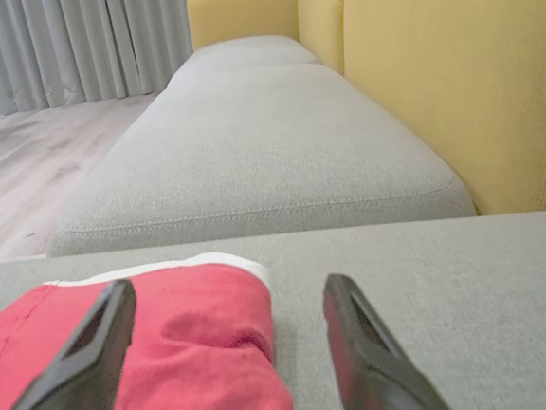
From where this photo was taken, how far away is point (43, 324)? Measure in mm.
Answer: Maybe 227 mm.
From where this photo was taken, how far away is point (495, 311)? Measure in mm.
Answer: Maybe 282 mm.
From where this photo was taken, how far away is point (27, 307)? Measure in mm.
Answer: Maybe 248 mm.
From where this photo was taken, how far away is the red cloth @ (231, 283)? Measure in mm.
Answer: Maybe 247 mm.
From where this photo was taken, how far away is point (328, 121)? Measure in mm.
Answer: Maybe 804 mm.
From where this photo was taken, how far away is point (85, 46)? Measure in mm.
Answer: Maybe 3492 mm.
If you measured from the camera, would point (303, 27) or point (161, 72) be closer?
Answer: Closer: point (303, 27)
